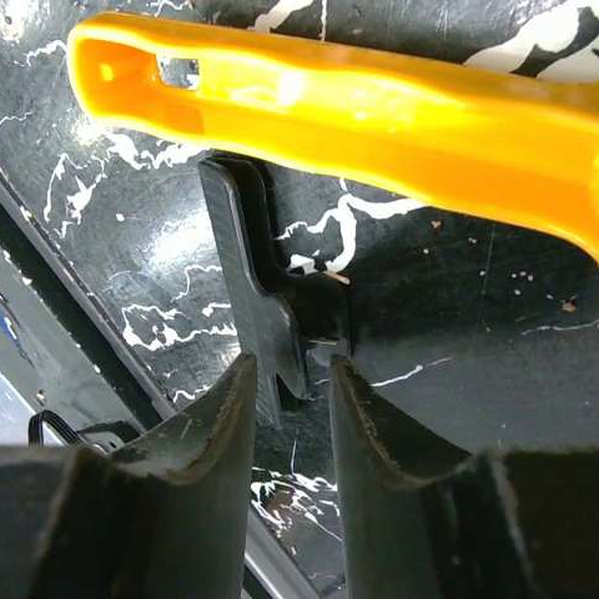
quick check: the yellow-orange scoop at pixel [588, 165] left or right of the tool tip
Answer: Right.
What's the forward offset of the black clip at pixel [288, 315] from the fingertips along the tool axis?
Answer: 1.2 centimetres.
